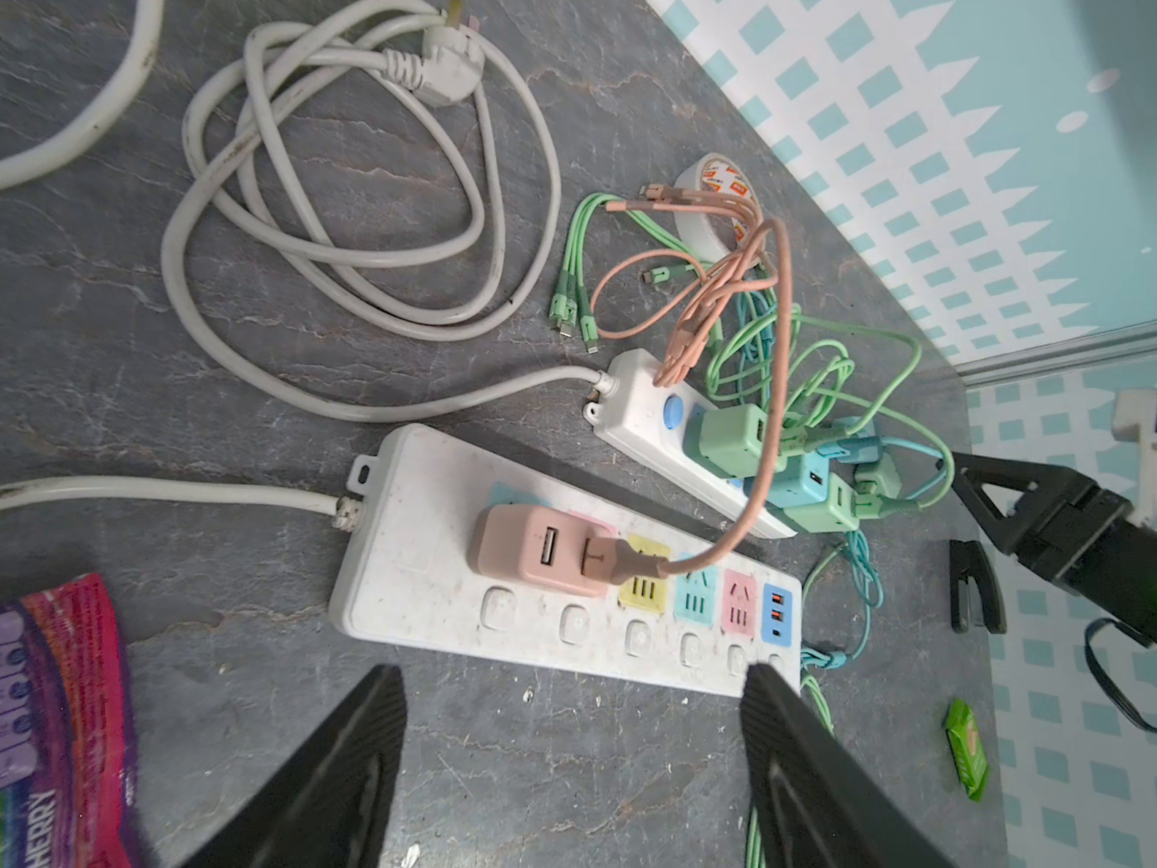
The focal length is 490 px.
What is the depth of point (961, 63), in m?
0.446
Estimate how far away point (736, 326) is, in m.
0.402
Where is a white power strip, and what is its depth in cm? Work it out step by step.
Position in the image: (640, 419)
Endpoints: (655, 470), (702, 397)
Size in the image = sqrt((702 - 655)^2 + (470 - 397)^2) = 87 px
Real size ≈ 5.4 cm
Depth = focal length * real size / size in the image = 490 * 5.4 / 87 = 30.4 cm
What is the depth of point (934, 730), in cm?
50.5
